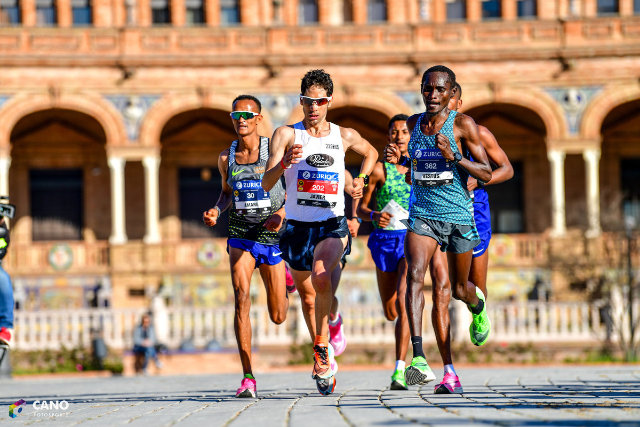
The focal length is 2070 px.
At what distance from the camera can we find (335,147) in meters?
15.5

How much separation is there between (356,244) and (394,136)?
3236cm

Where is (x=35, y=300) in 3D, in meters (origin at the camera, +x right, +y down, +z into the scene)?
(-7.08, 2.16, 51.41)

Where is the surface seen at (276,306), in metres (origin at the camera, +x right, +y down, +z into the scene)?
(-0.35, 0.74, 16.53)

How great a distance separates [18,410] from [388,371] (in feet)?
55.5

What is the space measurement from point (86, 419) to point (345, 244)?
4025 millimetres

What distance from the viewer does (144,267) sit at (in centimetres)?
5147

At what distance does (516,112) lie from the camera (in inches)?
2191

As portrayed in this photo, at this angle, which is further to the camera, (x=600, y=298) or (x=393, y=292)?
(x=600, y=298)

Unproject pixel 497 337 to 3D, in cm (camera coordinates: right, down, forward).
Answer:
(315, 220, 3666)

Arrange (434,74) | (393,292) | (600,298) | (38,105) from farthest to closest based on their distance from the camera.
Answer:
(38,105)
(600,298)
(393,292)
(434,74)

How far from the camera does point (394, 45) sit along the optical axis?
52281 millimetres

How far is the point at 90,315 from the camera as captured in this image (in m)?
37.5

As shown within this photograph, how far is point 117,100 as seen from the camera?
52000 millimetres

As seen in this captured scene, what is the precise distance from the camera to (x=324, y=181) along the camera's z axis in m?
15.3

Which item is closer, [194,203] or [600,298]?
[600,298]

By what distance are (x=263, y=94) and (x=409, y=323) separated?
125ft

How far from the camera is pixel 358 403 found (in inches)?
510

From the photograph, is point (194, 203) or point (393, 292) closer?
point (393, 292)

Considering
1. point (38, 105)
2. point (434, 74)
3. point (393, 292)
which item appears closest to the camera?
point (434, 74)

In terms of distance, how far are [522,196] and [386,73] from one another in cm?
927

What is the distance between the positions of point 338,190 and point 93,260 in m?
37.9

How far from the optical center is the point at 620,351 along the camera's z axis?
1447 inches
